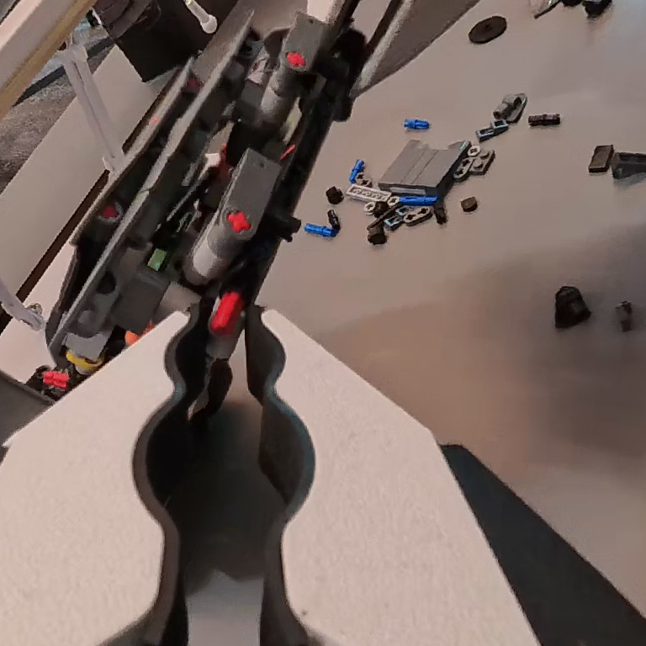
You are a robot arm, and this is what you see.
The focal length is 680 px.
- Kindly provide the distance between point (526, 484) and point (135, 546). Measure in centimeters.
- Roughly 23.8 centimeters.
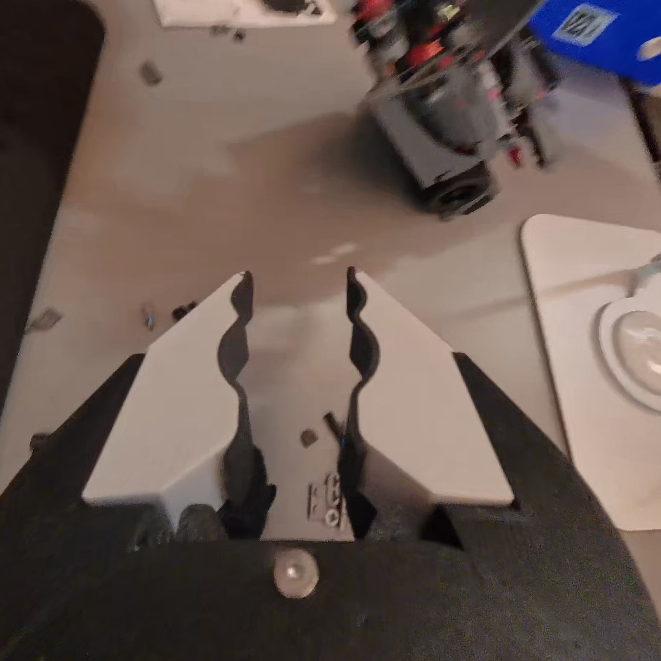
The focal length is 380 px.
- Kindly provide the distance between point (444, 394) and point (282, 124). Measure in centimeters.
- Roughly 26.1 centimeters.
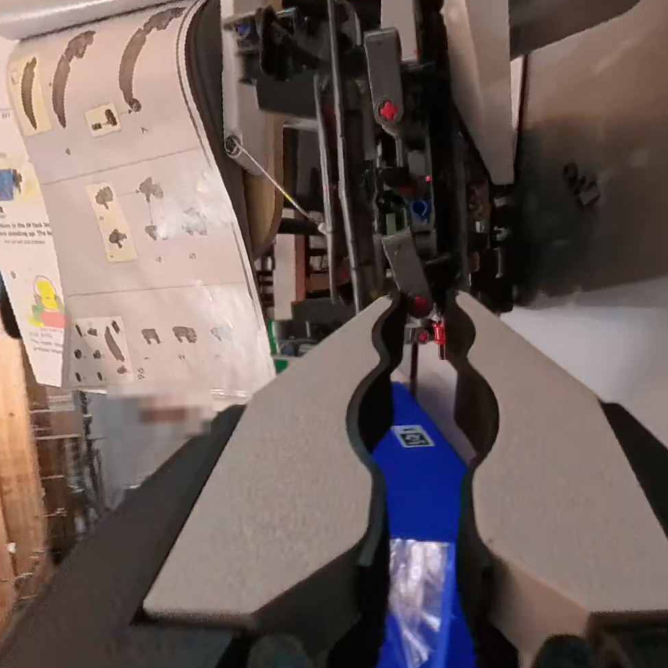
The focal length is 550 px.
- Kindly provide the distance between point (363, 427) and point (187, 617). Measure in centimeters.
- Roughly 4.2 centimeters.
